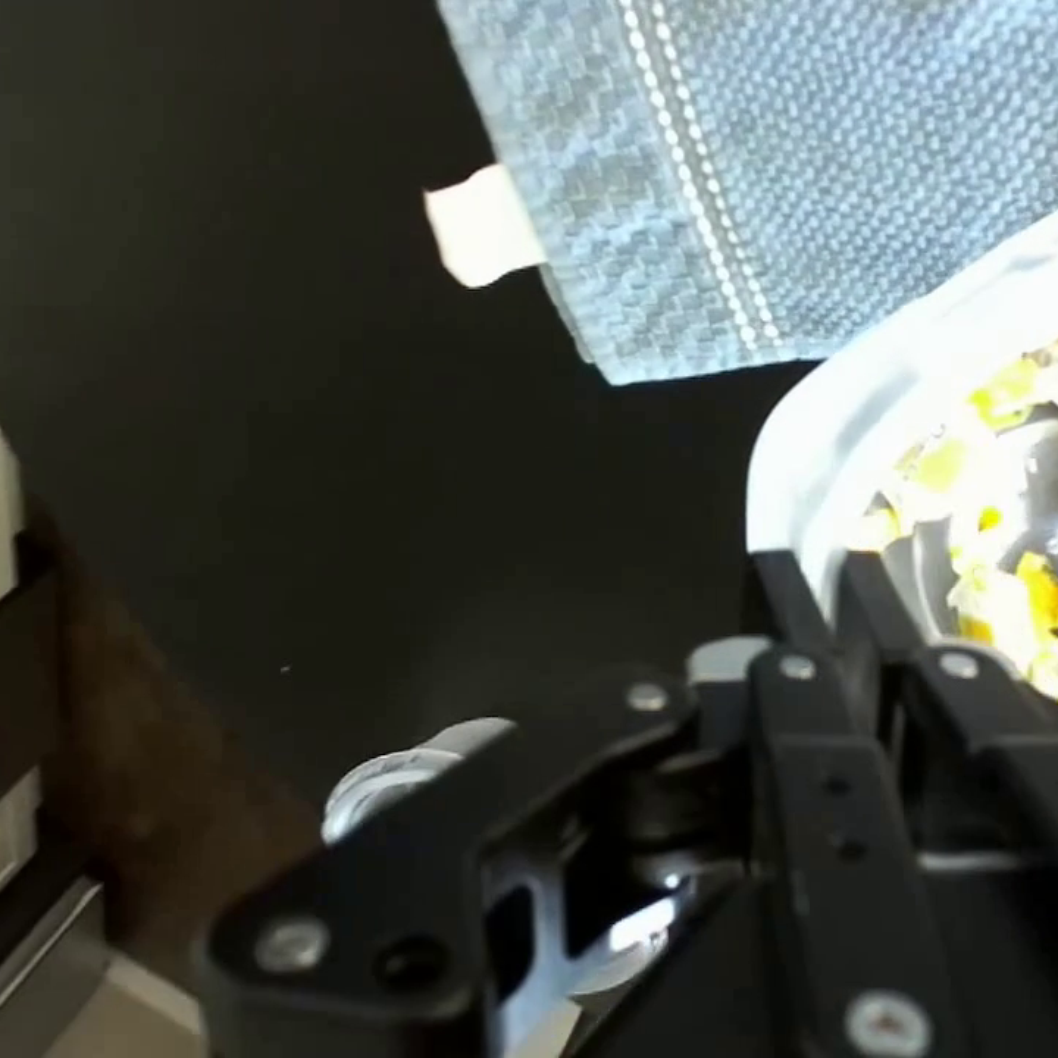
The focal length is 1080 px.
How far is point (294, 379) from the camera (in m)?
0.45
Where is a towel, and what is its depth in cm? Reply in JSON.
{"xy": [775, 156], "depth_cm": 31.1}
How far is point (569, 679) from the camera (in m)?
0.51
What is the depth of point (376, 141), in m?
0.36
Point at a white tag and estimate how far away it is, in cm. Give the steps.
Location: (475, 210)
Opposite edges: (461, 184), (502, 277)
Apparent size = √((502 - 461)² + (277 - 184)²) = 102 px
Actual size ≈ 3.3 cm
Distance = focal length · actual size / apparent size = 1080 · 3.3 / 102 = 34.9 cm
